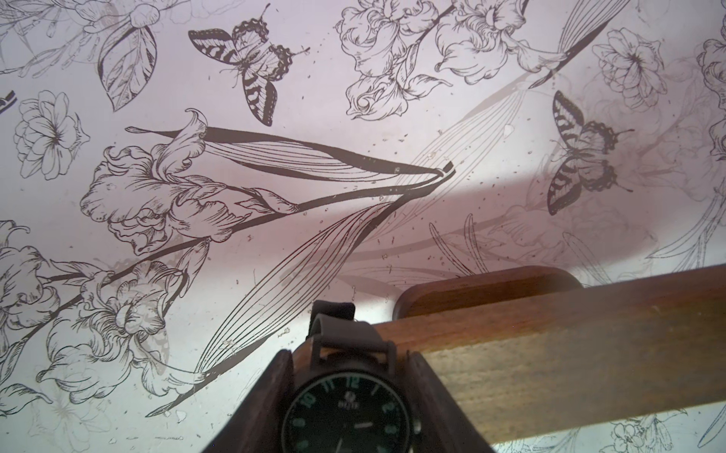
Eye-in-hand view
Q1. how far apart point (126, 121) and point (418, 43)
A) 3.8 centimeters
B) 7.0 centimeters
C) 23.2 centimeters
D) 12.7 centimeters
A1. C

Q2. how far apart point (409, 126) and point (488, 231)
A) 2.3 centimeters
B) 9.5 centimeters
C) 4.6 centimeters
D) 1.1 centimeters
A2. B

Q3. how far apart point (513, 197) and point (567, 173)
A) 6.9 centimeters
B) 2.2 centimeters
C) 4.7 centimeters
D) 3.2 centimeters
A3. C

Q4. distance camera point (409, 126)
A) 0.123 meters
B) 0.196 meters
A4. B

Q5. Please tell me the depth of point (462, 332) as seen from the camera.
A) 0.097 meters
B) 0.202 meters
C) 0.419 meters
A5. A

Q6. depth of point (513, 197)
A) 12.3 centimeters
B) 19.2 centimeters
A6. B

